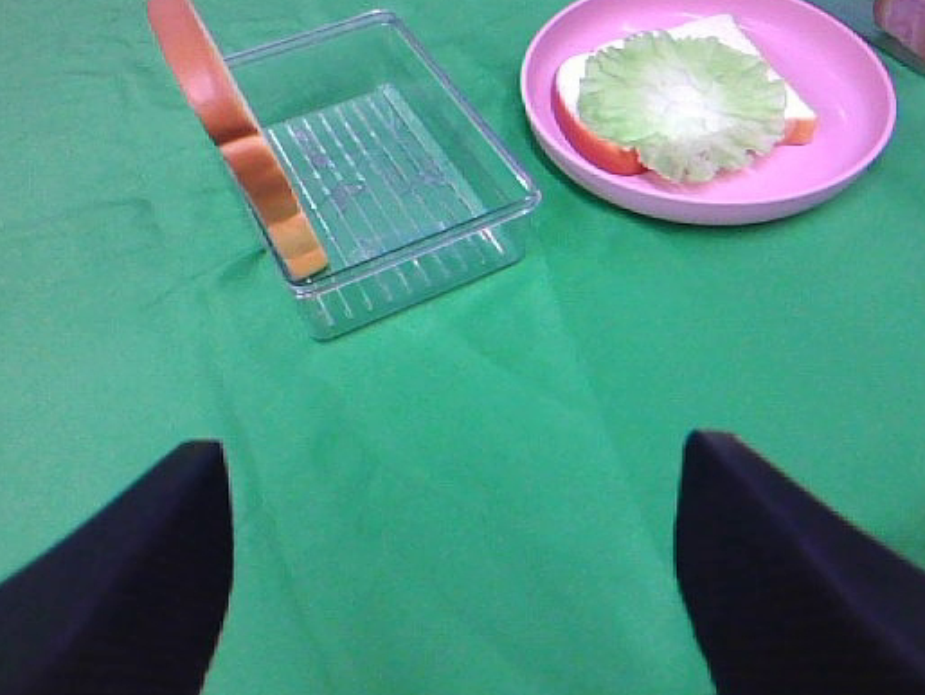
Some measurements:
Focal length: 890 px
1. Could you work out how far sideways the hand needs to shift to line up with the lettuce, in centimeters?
right by 14.4 centimeters
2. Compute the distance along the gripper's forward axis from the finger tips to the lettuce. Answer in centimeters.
40.6 centimeters
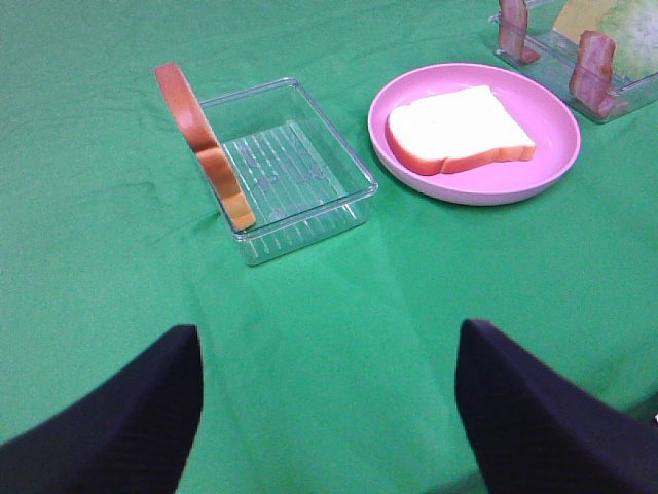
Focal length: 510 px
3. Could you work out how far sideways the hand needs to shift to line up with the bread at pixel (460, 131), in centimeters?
right by 14.2 centimeters
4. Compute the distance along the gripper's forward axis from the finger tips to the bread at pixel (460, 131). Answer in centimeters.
41.6 centimeters
